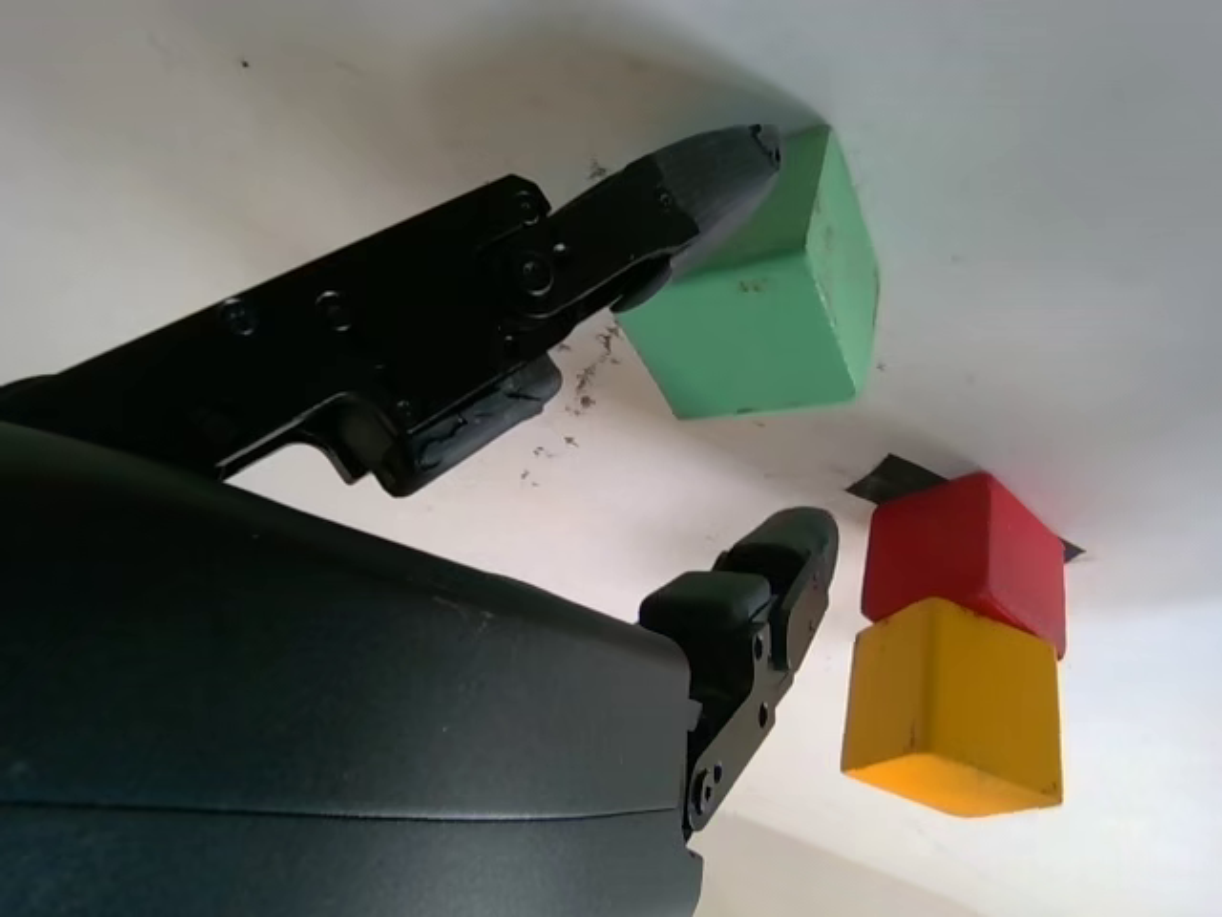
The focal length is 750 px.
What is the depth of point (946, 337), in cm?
21.4
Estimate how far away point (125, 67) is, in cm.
21.7
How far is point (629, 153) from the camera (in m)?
0.194
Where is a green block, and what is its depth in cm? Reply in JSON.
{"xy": [764, 289], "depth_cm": 15.3}
